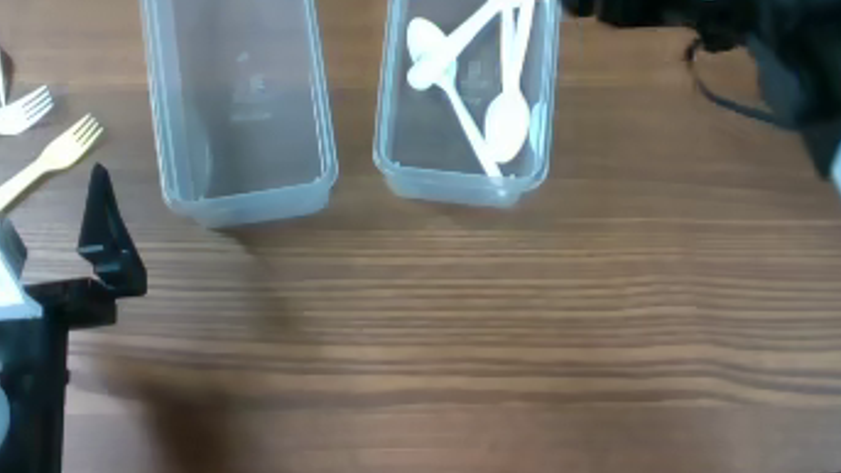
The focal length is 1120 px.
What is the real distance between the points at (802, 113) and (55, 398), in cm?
45.9
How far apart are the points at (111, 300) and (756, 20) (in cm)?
43.7
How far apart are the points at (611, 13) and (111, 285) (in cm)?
36.1
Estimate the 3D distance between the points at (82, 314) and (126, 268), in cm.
4.2
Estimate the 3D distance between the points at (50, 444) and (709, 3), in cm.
46.1
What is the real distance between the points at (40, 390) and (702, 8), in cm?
44.7
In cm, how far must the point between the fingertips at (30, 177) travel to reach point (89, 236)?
8.8
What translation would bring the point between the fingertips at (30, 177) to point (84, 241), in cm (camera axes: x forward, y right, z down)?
-6.1, 5.3, 3.8
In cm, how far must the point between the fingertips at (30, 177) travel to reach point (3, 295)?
9.4
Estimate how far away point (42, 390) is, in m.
0.676
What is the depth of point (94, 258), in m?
0.699
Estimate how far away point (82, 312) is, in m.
0.710
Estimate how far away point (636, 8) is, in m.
0.647
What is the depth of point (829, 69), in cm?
51.3
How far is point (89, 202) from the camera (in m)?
0.718
